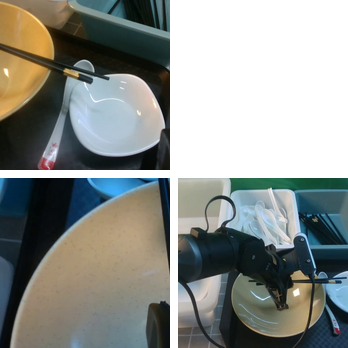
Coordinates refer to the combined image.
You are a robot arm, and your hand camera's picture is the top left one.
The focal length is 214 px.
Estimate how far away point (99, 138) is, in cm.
29.3
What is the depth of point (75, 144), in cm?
29.8
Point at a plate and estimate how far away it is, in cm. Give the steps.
Pixel: (116, 115)
Edge pixels: (73, 128), (158, 103)
Span in the image = sqrt((158 - 73)^2 + (128 - 103)^2) = 89 px
Physical span ≈ 12.6 cm
Depth = focal length * physical span / span in the image = 214 * 12.6 / 89 = 30.3 cm
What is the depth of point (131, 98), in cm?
33.0
